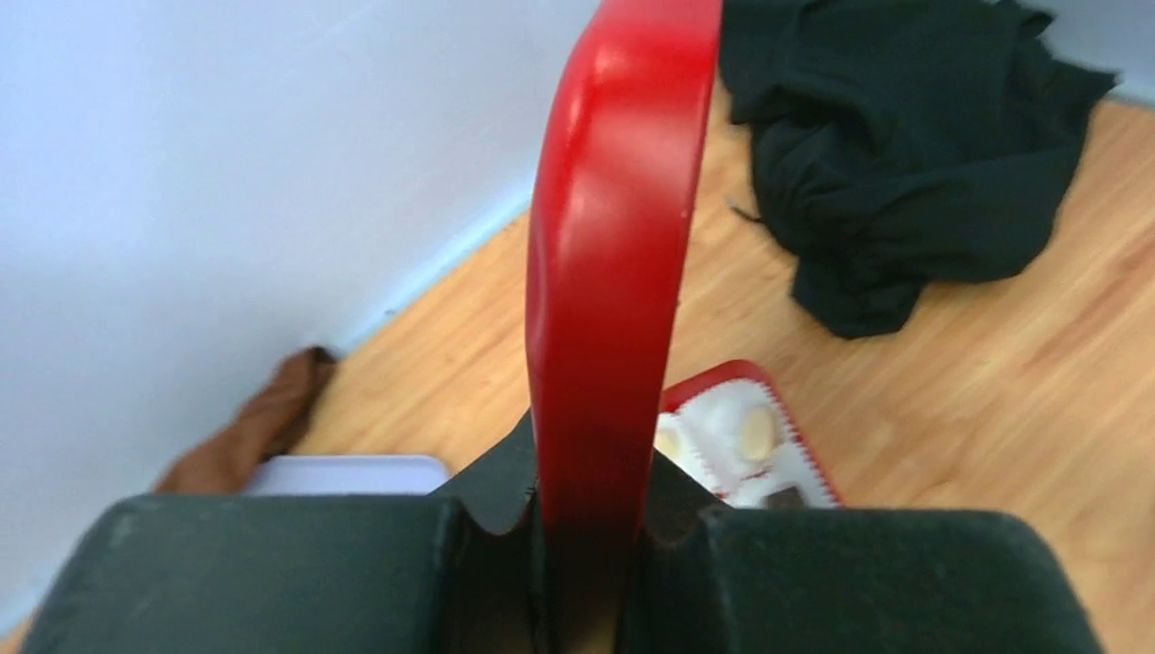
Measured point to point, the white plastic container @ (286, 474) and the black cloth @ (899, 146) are 0.583 m apart.
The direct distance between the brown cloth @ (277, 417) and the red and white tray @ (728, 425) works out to 0.399 m.
